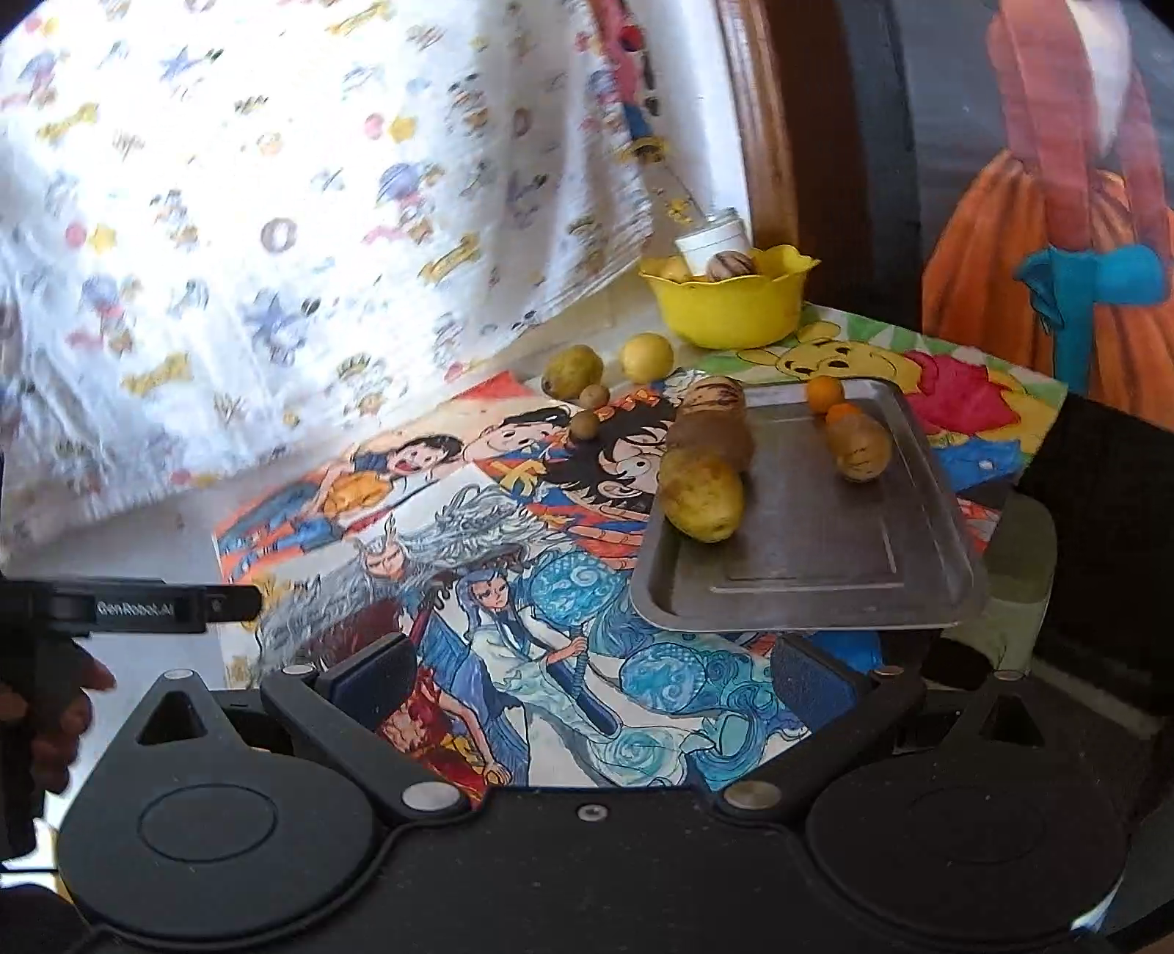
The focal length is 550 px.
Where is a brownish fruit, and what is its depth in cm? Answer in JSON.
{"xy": [719, 432], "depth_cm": 38.0}
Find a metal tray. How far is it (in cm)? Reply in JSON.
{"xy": [825, 551], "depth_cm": 31.3}
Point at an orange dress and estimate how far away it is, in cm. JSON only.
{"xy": [976, 303], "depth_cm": 64.8}
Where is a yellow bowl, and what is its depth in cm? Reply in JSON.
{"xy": [752, 310], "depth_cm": 54.7}
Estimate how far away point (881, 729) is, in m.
0.066
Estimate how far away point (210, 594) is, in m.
0.192
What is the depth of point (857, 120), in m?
0.630
